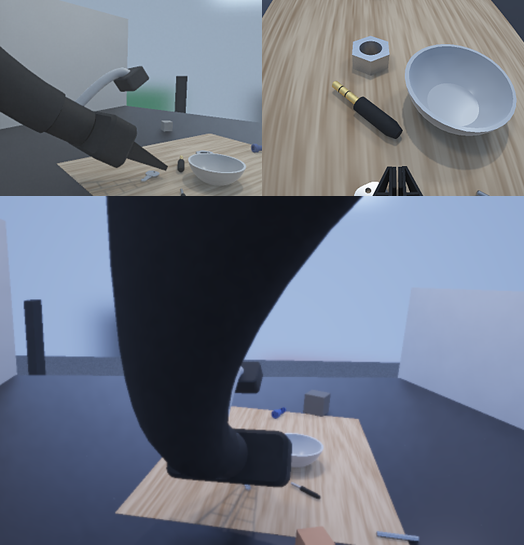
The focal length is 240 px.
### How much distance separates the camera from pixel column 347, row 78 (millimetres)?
203 mm

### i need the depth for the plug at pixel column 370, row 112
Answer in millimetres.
167 mm

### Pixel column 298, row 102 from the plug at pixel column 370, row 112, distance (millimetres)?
64 mm

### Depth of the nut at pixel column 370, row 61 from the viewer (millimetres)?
194 mm

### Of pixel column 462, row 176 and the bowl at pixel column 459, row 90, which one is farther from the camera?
the bowl at pixel column 459, row 90

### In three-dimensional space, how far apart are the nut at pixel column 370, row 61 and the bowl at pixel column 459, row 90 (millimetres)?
80 mm

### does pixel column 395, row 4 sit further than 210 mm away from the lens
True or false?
true

